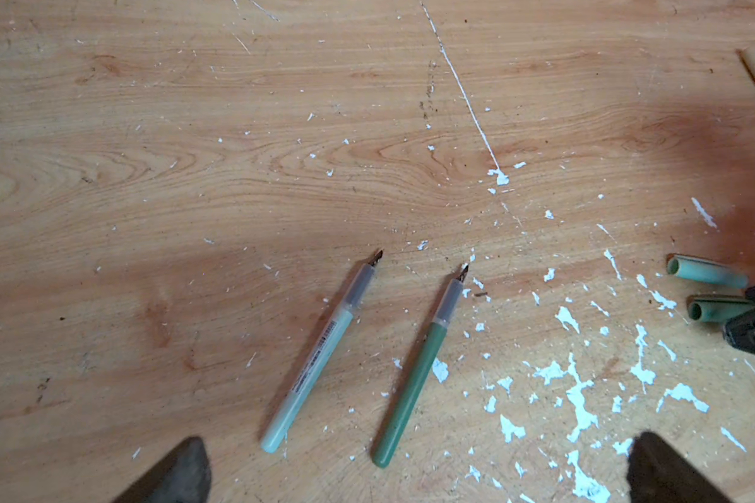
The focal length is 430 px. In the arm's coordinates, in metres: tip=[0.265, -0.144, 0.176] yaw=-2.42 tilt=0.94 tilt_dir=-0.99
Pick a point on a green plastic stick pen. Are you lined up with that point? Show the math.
Green plastic stick pen: pixel (398, 423)
Going straight down, the gripper lands at: (358, 449)
Error right in the picture ≈ 0.021 m
Error up in the picture ≈ 0.012 m
Picture right, in the arm's axes = (cos(yaw), sin(yaw)) = (cos(-2.42), sin(-2.42)) = (-0.751, -0.661)
Picture up, in the arm's axes = (-sin(yaw), cos(yaw)) = (0.661, -0.751)
Move = error right × picture right + error up × picture up = 0.021 × (-0.751, -0.661) + 0.012 × (0.661, -0.751) = (-0.008, -0.023) m
Goal = tip + move = (0.265, -0.144) + (-0.008, -0.023) = (0.257, -0.167) m
Distance to move = √((-0.008)² + (-0.023)²) = 0.024 m
Lined up (within 0.02 m)? 0.024 ≥ 0.02, so no
